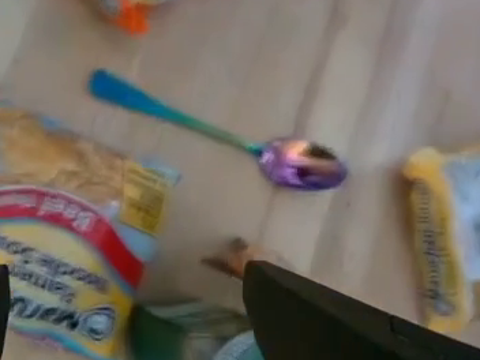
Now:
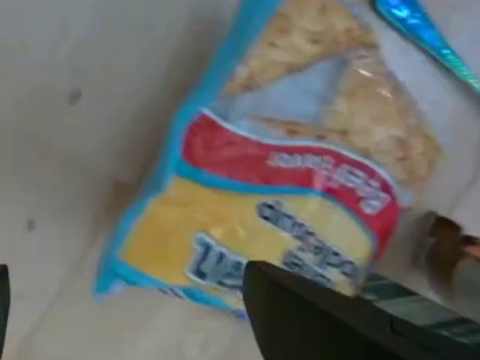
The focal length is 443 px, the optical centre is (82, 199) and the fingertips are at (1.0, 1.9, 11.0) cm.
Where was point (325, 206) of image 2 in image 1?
[39, 229]
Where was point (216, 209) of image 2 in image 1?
out of view
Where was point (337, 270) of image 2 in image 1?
[71, 277]
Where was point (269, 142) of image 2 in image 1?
out of view
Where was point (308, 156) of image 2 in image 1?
[15, 195]
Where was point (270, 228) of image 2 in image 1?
out of view
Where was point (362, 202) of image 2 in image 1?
[74, 222]
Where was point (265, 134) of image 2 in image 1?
out of view
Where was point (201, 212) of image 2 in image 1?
out of view
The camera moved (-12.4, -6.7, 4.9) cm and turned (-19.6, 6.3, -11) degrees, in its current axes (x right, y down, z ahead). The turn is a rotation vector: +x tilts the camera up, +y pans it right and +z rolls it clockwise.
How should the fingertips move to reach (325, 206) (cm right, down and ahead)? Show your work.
Same point in image 1: (39, 229)
Lens distortion: small
Without the rotation = (39, 229) rotated by (19.6, -6.3, 11) degrees = (-4, 60)
Shift in x = -4 - 325 = -329 px
Pixels from centre = -4 - 82 = -86 px
Depth = (focal length * move right - pixels from centre * move ahead) / shift = (443 * (-12.4) - (-86) * 4.9) / (-329) = (-5493.2 - (-421.4)) / (-329) = -5071.8 / (-329) = 15.4 cm
Right of the camera = (x - centre x) * depth / focal length = (325 - 82) * 15.4 / 443 = 8.4 cm
Down from the camera = (y - centre y) * depth / focal length = (206 - 199) * 15.4 / 443 = 0.2 cm
Offset = (right, down, depth) - fingertips = (8.4, 0.2, 15.4) - (1.0, 1.9, 11.0) = (7.4, -1.7, 4.4) cm
Between the fingers? no
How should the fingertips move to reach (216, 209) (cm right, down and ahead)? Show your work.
Same point in image 1: out of view, so can't triangulate
Estimated depth: about 13.8 cm
Right of the camera = (x - centre x) * depth / focal length = (216 - 82) * 13.8 / 443 = 4.2 cm
Down from the camera = (y - centre y) * depth / focal length = (209 - 199) * 13.8 / 443 = 0.3 cm
Offset = (right, down, depth) - fingertips = (4.2, 0.3, 13.8) - (1.0, 1.9, 11.0) = (3.2, -1.6, 2.8) cm
Between the fingers? no
